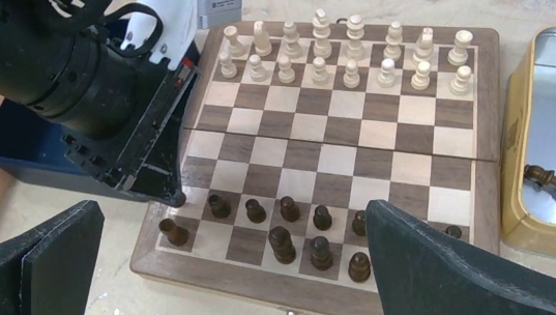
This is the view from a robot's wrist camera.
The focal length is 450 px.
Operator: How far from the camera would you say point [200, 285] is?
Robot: 14.3 in.
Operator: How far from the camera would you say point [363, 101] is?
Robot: 16.7 in.
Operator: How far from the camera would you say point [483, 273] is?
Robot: 3.5 in.
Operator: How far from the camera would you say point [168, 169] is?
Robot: 13.5 in.
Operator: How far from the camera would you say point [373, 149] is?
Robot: 15.7 in.
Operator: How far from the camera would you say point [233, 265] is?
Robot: 14.4 in.
